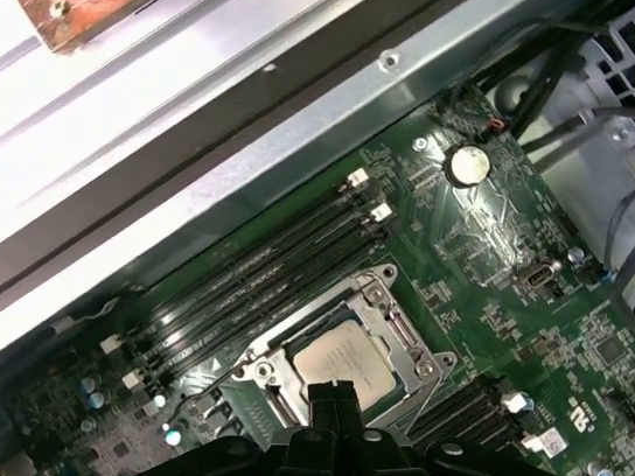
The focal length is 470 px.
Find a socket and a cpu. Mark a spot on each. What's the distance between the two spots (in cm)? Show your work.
Socket: pixel (384, 324), depth ≈ 23.5 cm
Cpu: pixel (342, 366), depth ≈ 23.4 cm
Difference in the image plane ≈ 3.0 cm
Depth difference = 23.5 − 23.4 = 0.1 cm
Distance = √(difference in the image plane² + depth difference²) = √(3.0² + 0.1²) = 3.0 cm
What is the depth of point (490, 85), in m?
0.26
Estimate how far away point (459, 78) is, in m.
0.24
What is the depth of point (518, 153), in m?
0.24
